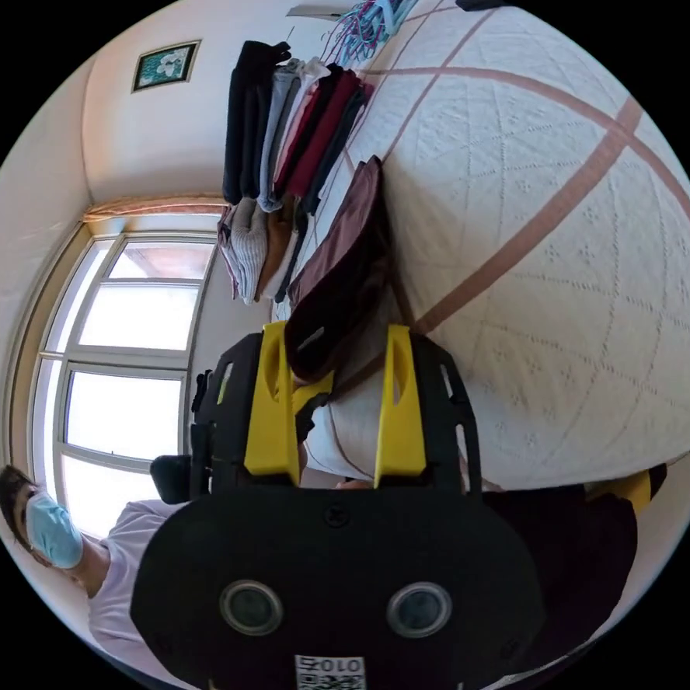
From the camera, how far is the spot at column 408, row 268? Measure in m. Reply in plain English.
Depth: 0.20 m.
Does the spot at column 238, row 179 lie beyond 0.2 m of the camera?
yep
How far is the spot at column 192, row 381 from me, looking through this camera? Measure in m. Reply in plain English.
Depth: 1.51 m.
Please tell me the depth of the spot at column 180, row 356 as seen from the camera. Measure in m. Reply in plain English.
Approximately 1.57 m.
Is the spot at column 350, row 400 less than 0.2 m out from the lens?
nope
